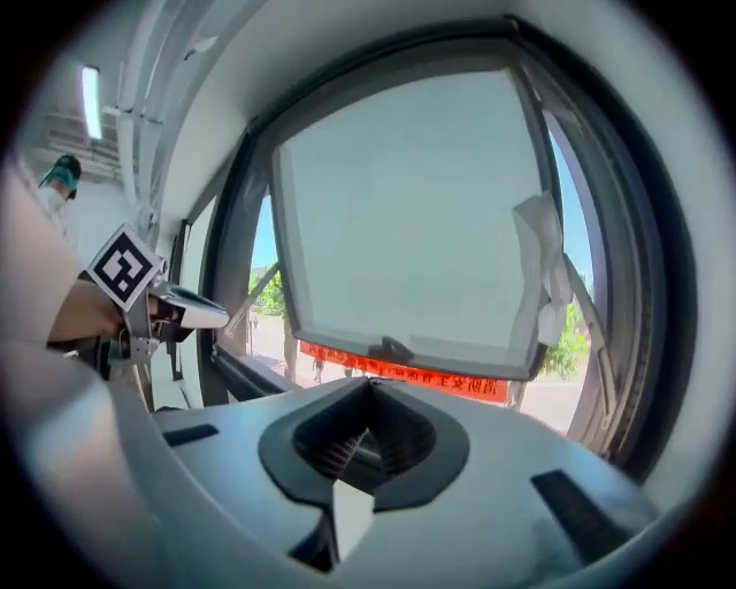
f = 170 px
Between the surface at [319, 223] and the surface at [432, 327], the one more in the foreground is the surface at [432, 327].
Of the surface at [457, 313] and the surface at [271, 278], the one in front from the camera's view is the surface at [457, 313].
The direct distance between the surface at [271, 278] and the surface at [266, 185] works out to 34 centimetres.
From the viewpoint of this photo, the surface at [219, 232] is 41 centimetres away.
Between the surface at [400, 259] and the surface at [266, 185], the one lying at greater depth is the surface at [266, 185].
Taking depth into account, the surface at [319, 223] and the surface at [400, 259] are 28 centimetres apart.
